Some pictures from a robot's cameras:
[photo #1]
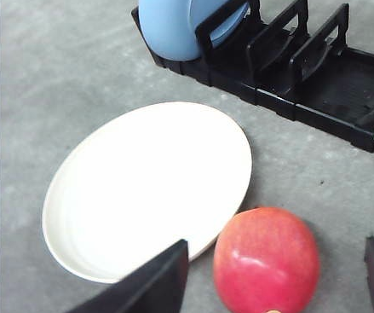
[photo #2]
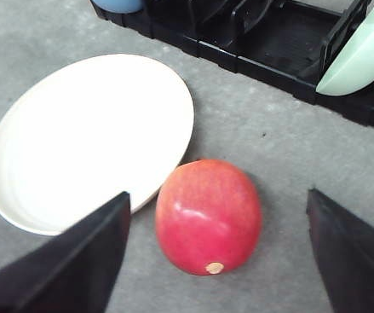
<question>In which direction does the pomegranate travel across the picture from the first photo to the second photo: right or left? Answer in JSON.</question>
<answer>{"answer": "left"}</answer>
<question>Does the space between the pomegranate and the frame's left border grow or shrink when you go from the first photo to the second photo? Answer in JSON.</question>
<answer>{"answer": "shrink"}</answer>
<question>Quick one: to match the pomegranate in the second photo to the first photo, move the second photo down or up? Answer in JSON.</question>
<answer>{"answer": "down"}</answer>
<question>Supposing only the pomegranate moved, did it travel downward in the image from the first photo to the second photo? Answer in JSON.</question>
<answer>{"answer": "no"}</answer>
